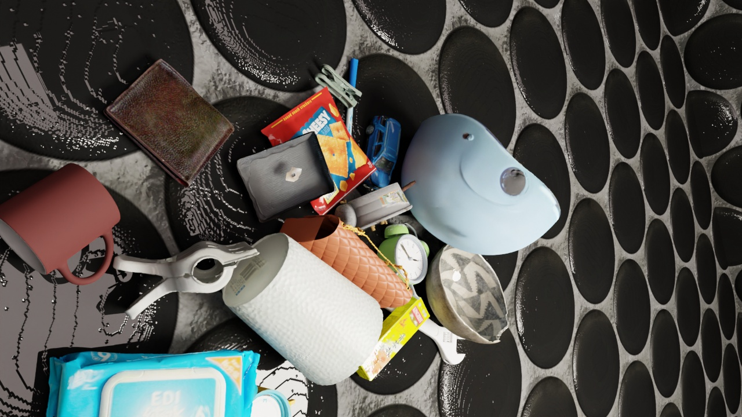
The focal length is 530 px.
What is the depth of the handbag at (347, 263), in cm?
71.8
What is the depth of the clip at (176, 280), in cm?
57.4
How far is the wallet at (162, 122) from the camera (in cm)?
61.8
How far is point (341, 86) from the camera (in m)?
0.785
